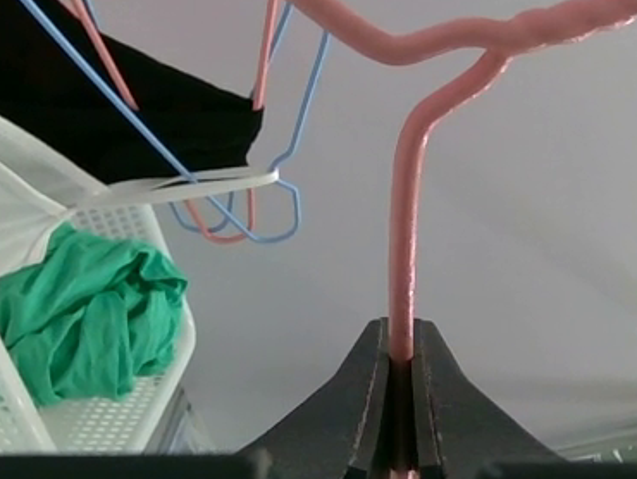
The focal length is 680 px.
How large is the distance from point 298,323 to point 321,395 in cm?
90.8

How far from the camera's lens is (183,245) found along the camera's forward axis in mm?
960

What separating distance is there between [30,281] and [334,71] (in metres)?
0.421

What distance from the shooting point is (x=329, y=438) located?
0.081 metres

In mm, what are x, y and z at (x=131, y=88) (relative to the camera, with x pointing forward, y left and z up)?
(380, 99, 81)

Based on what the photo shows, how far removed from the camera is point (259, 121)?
1.302 ft

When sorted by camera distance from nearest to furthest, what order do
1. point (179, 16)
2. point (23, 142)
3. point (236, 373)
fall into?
point (23, 142) < point (179, 16) < point (236, 373)

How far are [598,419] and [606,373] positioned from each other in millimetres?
92

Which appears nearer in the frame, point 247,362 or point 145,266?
point 145,266

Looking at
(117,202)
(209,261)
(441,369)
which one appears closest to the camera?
(441,369)

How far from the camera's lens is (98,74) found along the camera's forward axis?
0.371 m

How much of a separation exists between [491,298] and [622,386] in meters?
0.272

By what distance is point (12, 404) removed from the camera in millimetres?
538

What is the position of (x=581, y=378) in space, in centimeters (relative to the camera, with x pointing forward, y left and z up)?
(100.5, -40.8, -21.6)

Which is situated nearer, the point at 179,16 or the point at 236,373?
the point at 179,16

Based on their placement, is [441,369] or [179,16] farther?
[179,16]

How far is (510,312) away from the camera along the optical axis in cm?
96.6

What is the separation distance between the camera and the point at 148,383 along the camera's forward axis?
31.02 inches

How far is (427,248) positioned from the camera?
0.935 metres

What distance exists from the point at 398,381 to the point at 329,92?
30.70 inches

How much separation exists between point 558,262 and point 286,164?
40.3 cm

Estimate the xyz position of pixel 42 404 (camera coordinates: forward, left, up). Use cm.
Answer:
(68.3, 26.2, -15.8)

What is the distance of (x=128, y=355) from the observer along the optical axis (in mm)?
703
